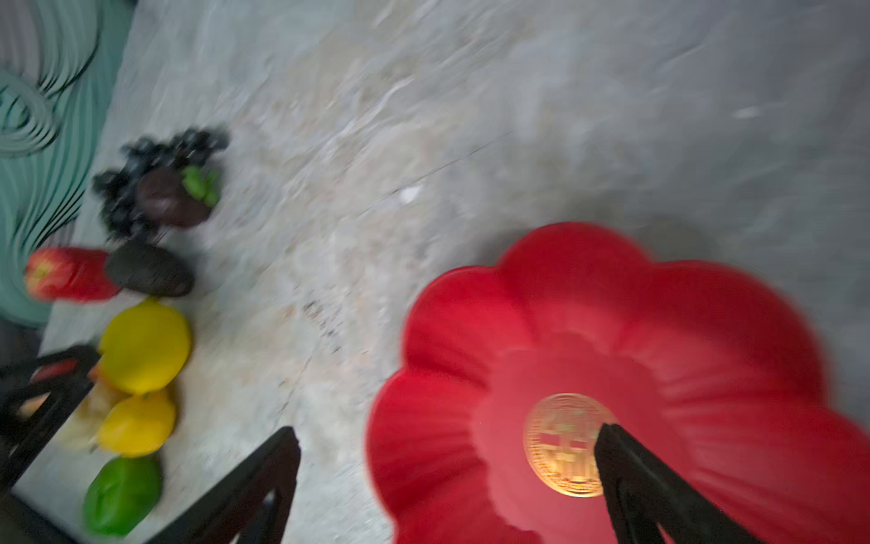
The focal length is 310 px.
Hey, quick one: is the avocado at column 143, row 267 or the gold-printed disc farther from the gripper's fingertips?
avocado

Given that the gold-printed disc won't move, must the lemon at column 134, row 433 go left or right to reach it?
right

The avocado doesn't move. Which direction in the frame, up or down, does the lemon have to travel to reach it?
up

